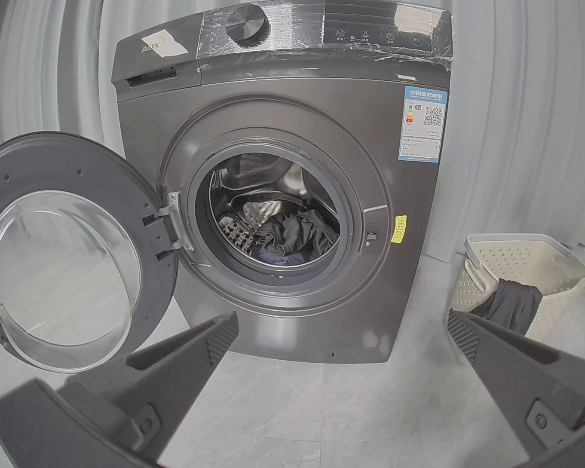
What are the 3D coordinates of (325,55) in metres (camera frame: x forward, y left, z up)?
(0.240, -0.034, 0.236)

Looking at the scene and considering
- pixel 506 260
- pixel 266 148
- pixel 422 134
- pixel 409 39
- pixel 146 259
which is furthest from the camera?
pixel 506 260

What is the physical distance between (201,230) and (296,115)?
298 mm

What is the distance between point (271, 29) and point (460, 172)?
2.879ft

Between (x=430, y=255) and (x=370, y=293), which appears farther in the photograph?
(x=430, y=255)

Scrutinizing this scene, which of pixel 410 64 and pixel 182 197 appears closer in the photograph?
pixel 410 64

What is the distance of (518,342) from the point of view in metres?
0.048

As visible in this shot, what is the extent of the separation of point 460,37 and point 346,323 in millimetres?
1070

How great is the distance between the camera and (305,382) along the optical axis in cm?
59.5

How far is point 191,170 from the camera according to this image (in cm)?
39.1

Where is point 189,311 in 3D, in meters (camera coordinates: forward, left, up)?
(0.609, 0.291, -0.218)

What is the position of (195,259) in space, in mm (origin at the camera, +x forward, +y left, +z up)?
(511, 223, -62)

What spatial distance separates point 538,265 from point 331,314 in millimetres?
750

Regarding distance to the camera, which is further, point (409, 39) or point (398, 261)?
point (398, 261)

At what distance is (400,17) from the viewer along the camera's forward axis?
190 mm

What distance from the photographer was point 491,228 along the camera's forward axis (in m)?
0.782

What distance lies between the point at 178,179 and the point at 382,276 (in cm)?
43.6

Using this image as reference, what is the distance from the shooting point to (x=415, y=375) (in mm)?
547

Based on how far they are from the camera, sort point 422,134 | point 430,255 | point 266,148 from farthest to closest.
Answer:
1. point 430,255
2. point 266,148
3. point 422,134

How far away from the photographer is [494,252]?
536 mm

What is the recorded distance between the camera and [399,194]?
325 mm

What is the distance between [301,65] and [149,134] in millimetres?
302

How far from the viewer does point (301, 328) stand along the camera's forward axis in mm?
543
